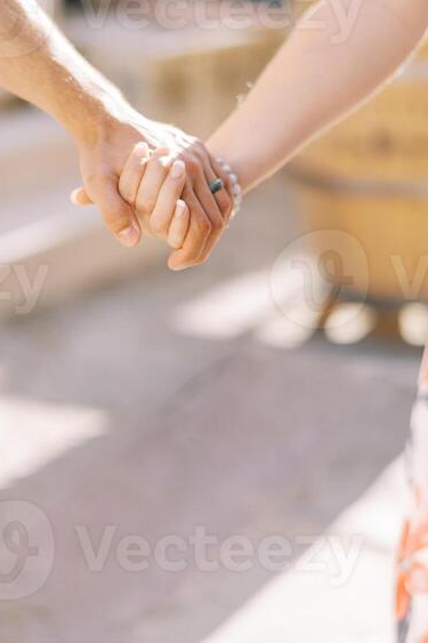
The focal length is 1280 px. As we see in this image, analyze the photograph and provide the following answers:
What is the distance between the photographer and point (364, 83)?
168 centimetres

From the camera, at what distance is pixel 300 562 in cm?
266

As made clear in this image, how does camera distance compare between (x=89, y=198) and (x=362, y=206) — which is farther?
(x=362, y=206)

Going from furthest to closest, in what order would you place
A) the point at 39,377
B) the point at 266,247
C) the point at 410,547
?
the point at 266,247, the point at 39,377, the point at 410,547

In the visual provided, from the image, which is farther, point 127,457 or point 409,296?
point 409,296

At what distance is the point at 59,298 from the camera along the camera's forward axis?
4.24 m

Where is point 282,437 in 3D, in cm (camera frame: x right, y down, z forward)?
(17, 29, 325)

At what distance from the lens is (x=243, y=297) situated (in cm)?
426

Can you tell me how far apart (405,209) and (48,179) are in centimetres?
161

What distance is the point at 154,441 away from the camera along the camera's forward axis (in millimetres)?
3203

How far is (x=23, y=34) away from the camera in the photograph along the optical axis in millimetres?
1801

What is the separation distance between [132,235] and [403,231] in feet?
6.40

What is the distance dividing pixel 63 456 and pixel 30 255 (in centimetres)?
115

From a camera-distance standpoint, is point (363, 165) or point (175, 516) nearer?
point (175, 516)

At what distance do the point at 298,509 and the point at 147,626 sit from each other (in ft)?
1.84

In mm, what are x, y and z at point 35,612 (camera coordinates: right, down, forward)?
(-342, 559, 2478)

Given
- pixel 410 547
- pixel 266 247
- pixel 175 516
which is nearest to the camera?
pixel 410 547

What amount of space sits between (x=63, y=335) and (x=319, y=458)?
1111 mm

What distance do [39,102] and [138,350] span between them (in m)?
2.01

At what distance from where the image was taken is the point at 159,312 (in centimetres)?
415

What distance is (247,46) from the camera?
541cm

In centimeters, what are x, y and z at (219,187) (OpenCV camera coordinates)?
(1, -18, 175)

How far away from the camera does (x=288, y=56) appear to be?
1677 mm
